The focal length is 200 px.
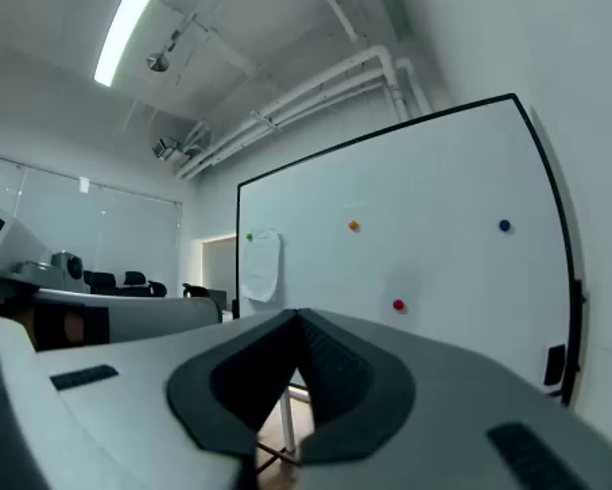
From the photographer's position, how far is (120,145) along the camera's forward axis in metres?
2.133

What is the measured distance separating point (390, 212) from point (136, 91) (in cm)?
351.4

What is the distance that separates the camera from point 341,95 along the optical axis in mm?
1594

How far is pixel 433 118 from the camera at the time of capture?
50.8cm

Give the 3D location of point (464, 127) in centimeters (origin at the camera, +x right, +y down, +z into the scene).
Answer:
(47.9, -32.8, 46.0)

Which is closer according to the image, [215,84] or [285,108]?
[285,108]

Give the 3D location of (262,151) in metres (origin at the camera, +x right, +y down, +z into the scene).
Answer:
(-0.551, -1.167, 2.357)

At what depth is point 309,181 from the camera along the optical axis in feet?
2.434

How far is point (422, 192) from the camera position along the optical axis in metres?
0.534

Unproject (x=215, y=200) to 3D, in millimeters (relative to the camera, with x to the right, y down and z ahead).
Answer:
(-1378, -651, 2855)

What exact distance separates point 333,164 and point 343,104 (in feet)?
5.177

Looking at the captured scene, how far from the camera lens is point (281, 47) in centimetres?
160.0

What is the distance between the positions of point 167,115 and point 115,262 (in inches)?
100.47

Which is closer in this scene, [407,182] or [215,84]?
[407,182]

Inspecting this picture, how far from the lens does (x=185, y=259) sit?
9.765 feet

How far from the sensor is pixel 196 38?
1.343m

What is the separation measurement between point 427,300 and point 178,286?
3.330m

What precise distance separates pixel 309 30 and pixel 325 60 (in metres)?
0.381

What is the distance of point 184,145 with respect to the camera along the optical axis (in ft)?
8.457

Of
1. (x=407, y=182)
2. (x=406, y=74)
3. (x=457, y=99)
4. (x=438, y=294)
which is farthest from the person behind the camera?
(x=406, y=74)

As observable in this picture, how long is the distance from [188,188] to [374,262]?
3.432 m

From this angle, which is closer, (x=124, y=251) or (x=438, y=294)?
(x=438, y=294)

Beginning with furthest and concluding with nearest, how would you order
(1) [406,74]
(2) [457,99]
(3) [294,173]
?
(1) [406,74] → (2) [457,99] → (3) [294,173]
